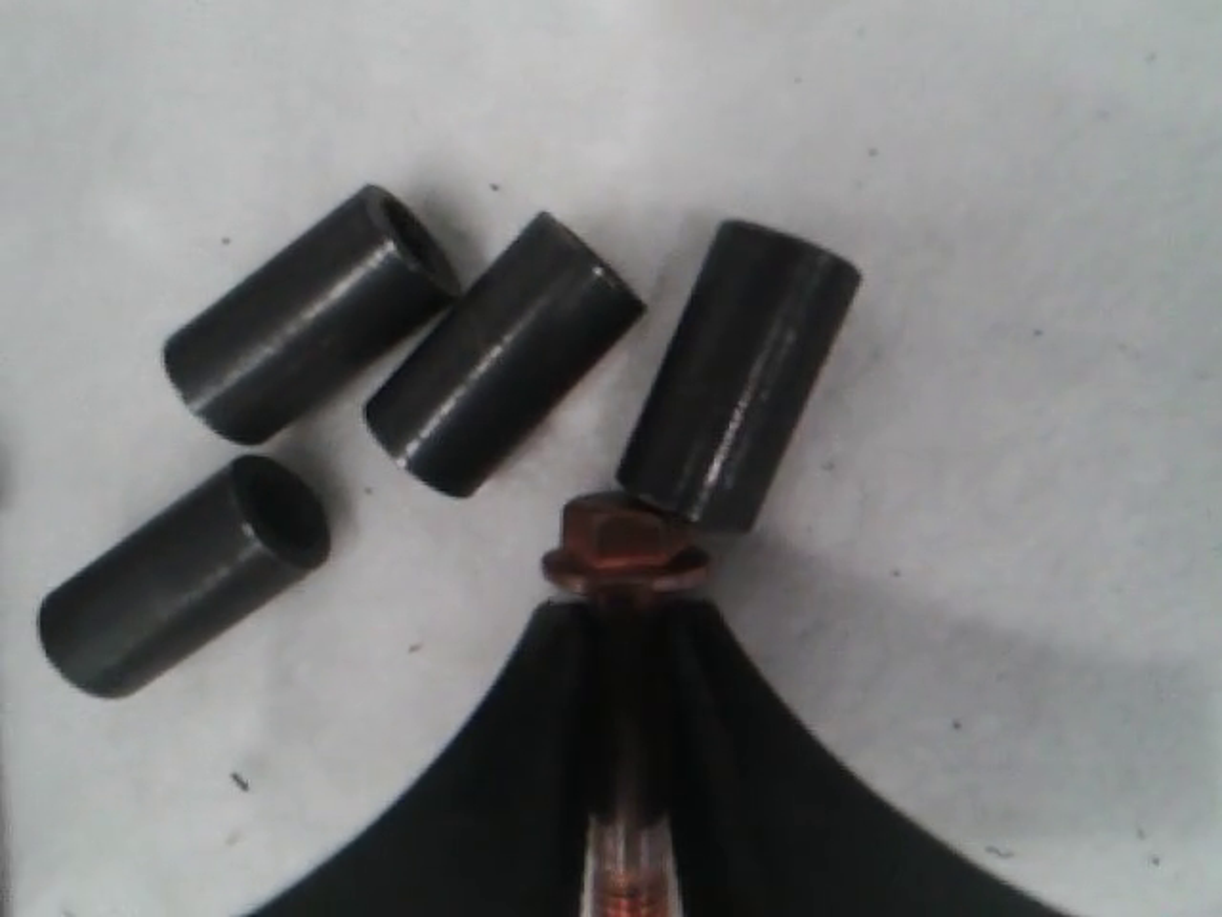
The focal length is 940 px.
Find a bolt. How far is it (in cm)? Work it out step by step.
Position in the image: (629, 551)
Edge pixels: (558, 545), (697, 545)
Span in pixels = 697 - 558 = 139 px
Actual span ≈ 1.6 cm
Distance from the camera = focal length × actual span / span in pixels = 940 × 1.6 / 139 = 10.8 cm
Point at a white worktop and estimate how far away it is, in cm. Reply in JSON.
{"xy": [1032, 287], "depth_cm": 11.5}
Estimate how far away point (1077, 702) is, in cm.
11.7
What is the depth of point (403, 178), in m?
0.125
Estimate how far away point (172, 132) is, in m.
0.130
